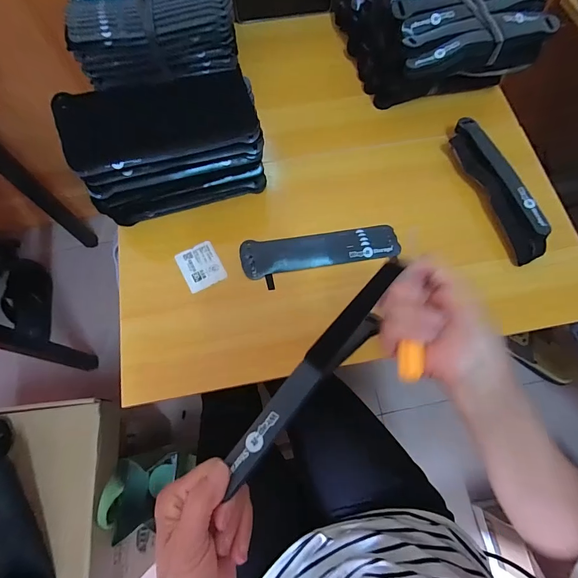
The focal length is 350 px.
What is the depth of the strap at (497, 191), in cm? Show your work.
Opposite edges: (460, 118), (539, 257)
Physical size ~ 21.1 cm
Size in pixels = sqrt((539 - 460)**2 + (257 - 118)**2) = 160 px
Depth = focal length * physical size / size in pixels = 350 * 21.1 / 160 = 46.2 cm
